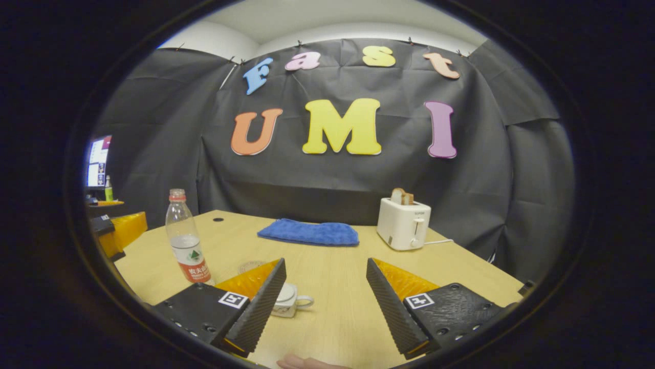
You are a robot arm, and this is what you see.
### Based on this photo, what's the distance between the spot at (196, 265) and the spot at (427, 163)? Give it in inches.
~33.3 in

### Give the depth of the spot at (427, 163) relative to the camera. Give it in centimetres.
Estimated at 62.7 cm.

